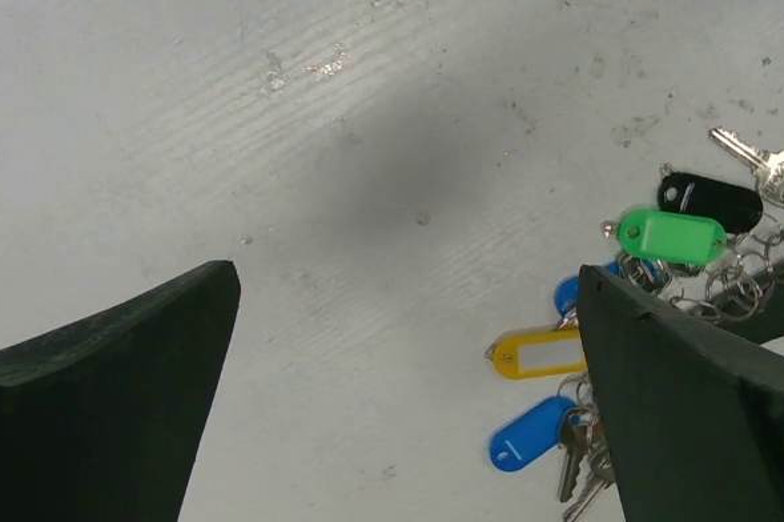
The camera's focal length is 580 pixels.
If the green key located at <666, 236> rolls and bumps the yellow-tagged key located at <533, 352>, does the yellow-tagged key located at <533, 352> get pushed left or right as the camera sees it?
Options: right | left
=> left
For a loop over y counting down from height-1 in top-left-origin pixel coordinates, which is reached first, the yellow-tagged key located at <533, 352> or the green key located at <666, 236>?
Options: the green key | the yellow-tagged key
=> the yellow-tagged key
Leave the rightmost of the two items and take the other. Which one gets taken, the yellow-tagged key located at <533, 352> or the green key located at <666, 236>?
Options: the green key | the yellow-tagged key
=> the yellow-tagged key
